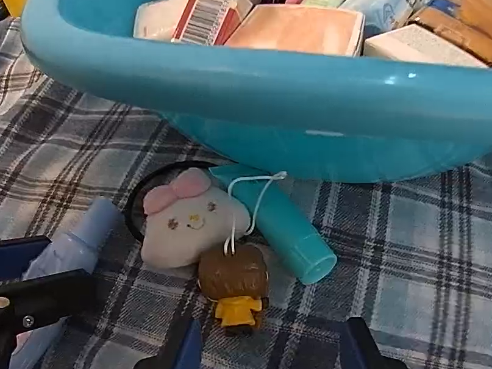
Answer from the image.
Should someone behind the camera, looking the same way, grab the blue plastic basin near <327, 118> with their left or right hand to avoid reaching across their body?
Right
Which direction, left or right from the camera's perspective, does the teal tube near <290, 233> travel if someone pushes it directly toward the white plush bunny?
Left
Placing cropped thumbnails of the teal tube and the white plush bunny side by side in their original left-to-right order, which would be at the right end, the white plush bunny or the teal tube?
The teal tube
